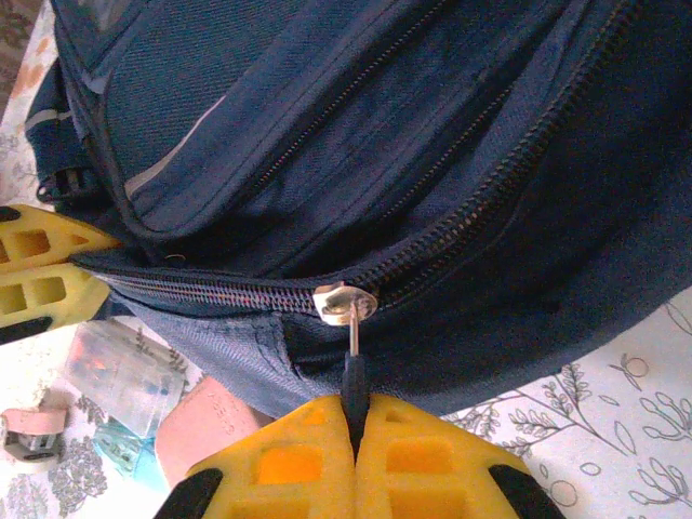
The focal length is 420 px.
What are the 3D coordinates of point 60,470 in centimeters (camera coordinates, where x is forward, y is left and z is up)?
(31.3, 21.7, -15.9)

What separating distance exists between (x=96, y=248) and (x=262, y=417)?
10.8 centimetres

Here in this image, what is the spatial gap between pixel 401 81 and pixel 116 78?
0.159 m

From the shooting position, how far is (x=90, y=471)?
29.4 cm

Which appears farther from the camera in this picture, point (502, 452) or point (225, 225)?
point (225, 225)

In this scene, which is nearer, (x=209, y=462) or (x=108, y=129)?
(x=209, y=462)

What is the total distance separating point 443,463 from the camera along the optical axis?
6.9 centimetres

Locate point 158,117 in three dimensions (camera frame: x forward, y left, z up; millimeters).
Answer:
(195, 89, 66)

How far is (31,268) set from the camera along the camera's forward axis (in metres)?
0.160

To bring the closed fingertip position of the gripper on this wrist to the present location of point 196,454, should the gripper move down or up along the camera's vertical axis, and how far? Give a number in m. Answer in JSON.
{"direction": "down", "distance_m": 0.065}

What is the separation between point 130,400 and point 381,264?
0.823 feet

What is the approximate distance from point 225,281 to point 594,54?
11.1 cm

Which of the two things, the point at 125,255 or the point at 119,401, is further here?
the point at 119,401

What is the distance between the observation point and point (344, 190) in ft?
0.501

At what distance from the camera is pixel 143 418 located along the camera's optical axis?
0.263 metres

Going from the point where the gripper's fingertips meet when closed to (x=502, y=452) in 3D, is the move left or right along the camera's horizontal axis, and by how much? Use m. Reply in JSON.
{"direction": "right", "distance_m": 0.023}

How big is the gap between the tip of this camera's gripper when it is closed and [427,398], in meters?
0.038

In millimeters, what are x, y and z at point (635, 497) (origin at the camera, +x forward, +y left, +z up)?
(148, -101, -84)

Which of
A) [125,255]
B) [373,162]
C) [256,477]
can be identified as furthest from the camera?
[125,255]

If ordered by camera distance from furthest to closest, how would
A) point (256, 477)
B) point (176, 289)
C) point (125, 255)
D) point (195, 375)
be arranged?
point (195, 375)
point (125, 255)
point (176, 289)
point (256, 477)

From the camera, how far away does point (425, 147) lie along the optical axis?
14.0 cm

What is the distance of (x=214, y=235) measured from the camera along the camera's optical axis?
167mm

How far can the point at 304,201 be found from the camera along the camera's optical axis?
0.162m

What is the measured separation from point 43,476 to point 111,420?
0.108m

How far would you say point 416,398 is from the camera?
0.403ft

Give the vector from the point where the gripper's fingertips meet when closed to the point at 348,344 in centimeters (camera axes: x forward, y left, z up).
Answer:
(1.7, 0.1, 1.3)
